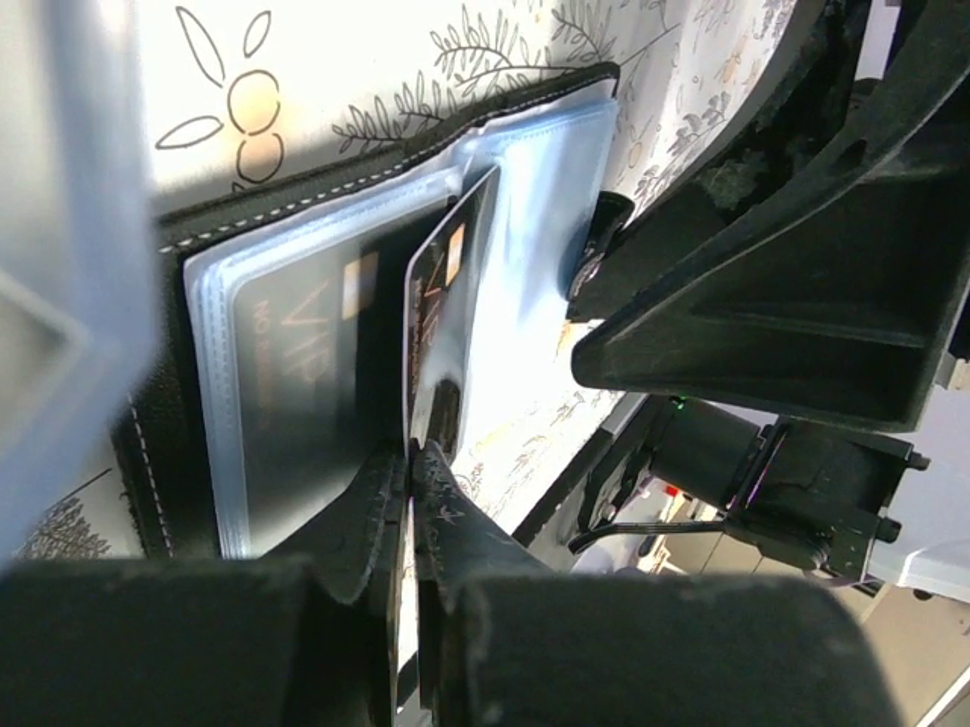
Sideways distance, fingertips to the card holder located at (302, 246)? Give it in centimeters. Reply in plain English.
With respect to the gripper tips, the lateral displacement of the card holder located at (302, 246) is 1.5 centimetres left.
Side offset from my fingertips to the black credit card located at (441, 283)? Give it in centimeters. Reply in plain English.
The arm's lateral step to align the jaws with the black credit card located at (441, 283) is 0.8 centimetres right.
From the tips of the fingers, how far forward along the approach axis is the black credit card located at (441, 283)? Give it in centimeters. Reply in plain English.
To be level with the black credit card located at (441, 283), the gripper must still advance 1.8 centimetres.
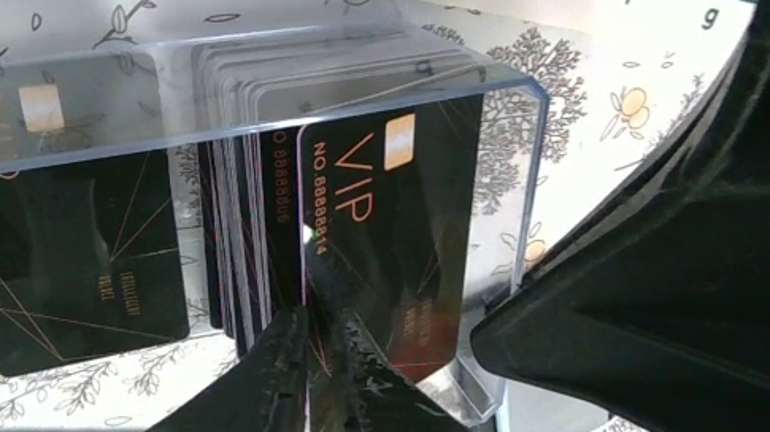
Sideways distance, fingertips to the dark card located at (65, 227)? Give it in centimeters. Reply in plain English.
With respect to the gripper tips, the lateral displacement of the dark card located at (65, 227) is 6.6 centimetres left.
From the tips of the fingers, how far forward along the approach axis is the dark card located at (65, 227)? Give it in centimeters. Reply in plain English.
To be level with the dark card located at (65, 227), the gripper must still advance 3.3 centimetres.
